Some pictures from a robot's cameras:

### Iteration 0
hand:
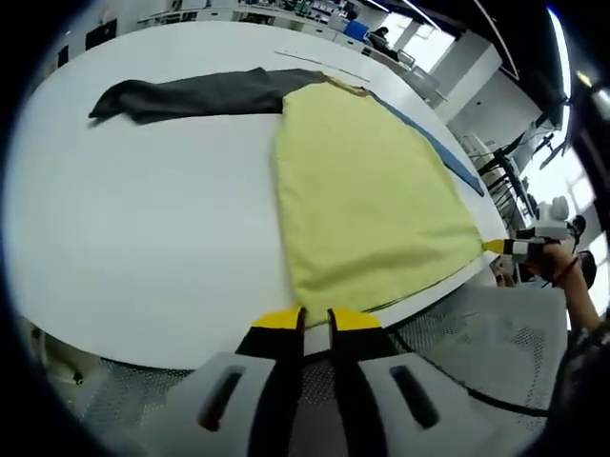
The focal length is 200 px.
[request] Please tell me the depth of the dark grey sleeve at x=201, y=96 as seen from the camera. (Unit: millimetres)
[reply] ~181 mm
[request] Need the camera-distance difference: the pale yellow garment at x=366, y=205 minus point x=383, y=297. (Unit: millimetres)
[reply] ~39 mm
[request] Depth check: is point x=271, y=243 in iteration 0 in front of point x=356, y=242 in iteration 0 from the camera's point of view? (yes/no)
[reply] yes
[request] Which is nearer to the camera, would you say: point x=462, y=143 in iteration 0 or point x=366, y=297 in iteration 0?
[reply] point x=366, y=297 in iteration 0

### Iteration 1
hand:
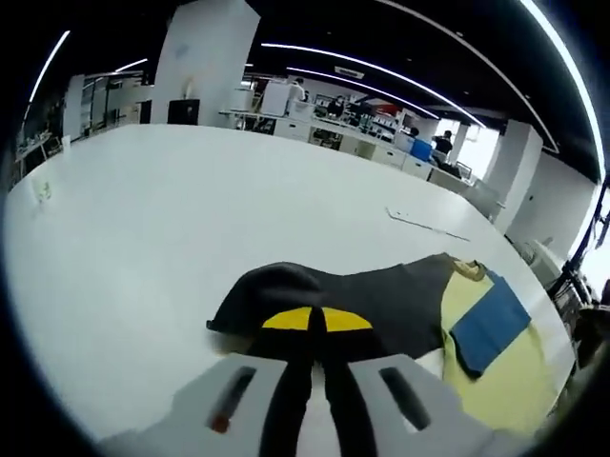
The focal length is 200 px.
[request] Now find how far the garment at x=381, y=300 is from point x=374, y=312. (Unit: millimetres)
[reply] ~24 mm
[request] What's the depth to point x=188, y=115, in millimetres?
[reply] ~1648 mm
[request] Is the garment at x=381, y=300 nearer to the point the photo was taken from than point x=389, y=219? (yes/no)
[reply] yes
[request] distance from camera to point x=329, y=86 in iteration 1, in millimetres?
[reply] ~5340 mm
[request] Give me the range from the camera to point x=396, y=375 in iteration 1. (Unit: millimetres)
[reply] ~48 mm

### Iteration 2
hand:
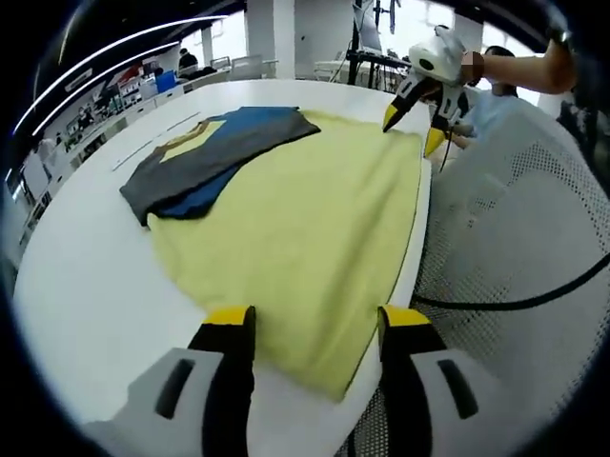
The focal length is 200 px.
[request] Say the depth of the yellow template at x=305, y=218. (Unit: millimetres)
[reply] ~169 mm
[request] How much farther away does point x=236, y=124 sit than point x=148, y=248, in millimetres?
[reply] ~170 mm
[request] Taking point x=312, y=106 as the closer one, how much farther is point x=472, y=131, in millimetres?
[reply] ~383 mm
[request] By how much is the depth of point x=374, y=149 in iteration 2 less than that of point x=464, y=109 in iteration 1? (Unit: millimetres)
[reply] 3604 mm
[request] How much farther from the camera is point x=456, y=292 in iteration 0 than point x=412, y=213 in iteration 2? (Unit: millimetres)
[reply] 31 mm
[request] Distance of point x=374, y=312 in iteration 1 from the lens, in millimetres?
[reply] ~198 mm
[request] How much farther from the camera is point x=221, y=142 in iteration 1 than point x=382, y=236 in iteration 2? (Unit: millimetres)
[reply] 502 mm
